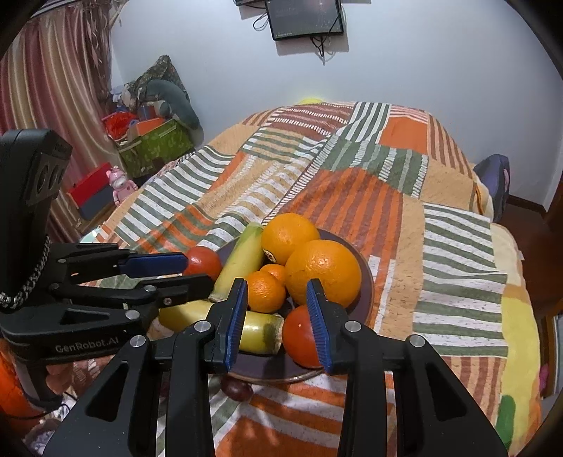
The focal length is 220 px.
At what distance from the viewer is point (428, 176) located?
0.323m

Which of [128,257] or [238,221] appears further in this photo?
[238,221]

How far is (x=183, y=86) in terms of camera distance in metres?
1.233

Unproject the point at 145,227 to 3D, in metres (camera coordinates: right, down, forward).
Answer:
(-0.243, -0.009, 0.357)

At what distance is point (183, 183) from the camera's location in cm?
41.7

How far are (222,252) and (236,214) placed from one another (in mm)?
66

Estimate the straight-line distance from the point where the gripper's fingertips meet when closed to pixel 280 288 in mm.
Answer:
45

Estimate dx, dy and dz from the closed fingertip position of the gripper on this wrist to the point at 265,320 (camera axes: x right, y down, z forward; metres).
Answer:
(-0.009, 0.033, 0.034)

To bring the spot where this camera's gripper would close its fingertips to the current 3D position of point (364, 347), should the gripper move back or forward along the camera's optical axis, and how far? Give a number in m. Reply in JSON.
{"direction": "back", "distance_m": 0.065}

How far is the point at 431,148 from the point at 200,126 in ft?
5.171

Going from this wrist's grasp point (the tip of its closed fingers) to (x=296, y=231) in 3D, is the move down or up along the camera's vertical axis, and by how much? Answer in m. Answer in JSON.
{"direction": "up", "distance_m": 0.038}

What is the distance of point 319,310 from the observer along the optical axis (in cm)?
9.0

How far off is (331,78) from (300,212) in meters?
1.113

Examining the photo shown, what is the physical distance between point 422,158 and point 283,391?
0.439 meters

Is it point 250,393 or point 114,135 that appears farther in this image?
point 114,135

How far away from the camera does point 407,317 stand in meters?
0.175

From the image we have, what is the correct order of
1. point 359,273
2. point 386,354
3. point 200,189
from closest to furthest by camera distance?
1. point 386,354
2. point 359,273
3. point 200,189

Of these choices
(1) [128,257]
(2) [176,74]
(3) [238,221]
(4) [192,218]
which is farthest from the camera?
(2) [176,74]

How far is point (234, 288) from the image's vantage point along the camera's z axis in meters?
0.104

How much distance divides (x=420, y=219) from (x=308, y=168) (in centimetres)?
21.4

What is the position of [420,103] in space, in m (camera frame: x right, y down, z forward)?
(0.821, -0.734, 0.858)

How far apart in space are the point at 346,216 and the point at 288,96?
1176 millimetres

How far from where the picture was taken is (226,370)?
6.2 cm

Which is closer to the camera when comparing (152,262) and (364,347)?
(364,347)

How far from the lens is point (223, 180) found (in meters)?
0.427

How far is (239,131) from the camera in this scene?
1.677 ft

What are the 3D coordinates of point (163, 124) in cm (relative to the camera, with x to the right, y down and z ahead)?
(-79.1, -76.5, 125.5)
